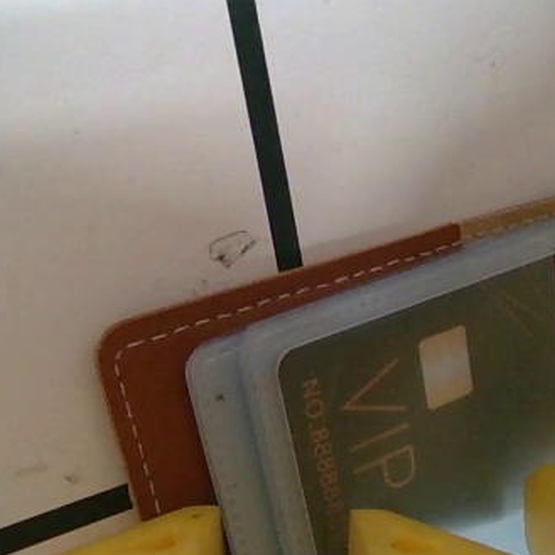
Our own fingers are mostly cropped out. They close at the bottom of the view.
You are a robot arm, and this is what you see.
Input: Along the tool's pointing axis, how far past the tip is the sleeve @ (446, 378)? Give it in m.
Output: 0.013 m
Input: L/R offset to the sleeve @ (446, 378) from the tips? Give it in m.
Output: right 0.024 m
